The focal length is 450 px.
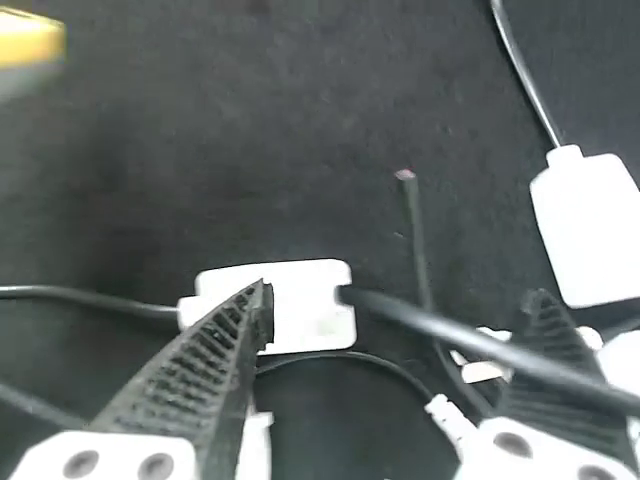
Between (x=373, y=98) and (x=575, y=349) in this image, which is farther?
(x=373, y=98)

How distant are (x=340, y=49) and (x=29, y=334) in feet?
0.530

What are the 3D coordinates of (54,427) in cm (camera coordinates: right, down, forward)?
(-8.9, 6.7, 15.6)

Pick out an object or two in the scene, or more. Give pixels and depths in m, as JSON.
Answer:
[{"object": "plug", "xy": [295, 306], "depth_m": 0.150}]

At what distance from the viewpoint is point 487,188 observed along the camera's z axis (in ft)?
0.582

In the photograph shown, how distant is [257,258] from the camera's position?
0.557 ft

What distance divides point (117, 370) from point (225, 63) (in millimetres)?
125

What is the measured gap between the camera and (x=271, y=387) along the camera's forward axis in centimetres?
16.0

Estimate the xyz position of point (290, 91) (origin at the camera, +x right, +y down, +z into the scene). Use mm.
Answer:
(-10, -58, 185)

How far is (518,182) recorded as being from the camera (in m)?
0.178

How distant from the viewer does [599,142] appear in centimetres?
18.2

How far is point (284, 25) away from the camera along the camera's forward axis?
19.1cm

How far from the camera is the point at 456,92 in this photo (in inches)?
7.33

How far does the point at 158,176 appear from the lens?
0.578 feet

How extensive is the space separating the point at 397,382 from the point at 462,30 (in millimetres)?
146

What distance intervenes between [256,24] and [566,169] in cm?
13.4

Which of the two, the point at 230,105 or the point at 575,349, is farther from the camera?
the point at 230,105
